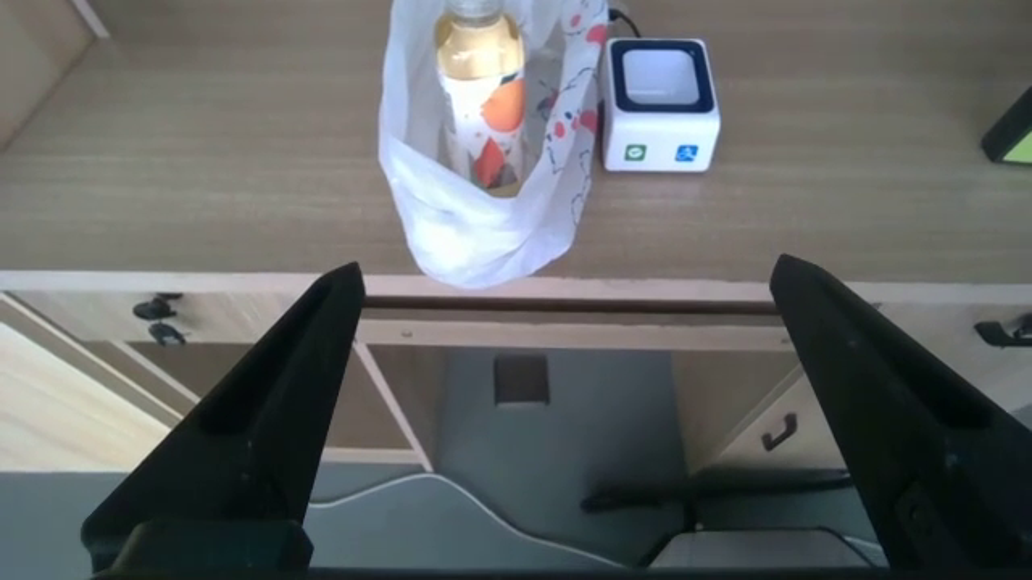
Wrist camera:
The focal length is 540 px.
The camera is 34.5 centimetres above the work surface.
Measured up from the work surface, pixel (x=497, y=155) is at 5.6 centimetres.
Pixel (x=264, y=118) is 0.0 centimetres above the work surface.
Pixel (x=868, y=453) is 25.2 centimetres above the work surface.
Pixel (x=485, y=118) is 9.2 centimetres above the work surface.
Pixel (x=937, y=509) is 26.4 centimetres above the work surface.
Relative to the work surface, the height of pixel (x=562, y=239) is 4.5 centimetres.
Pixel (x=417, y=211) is 8.1 centimetres above the work surface.
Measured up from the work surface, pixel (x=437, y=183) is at 10.9 centimetres.
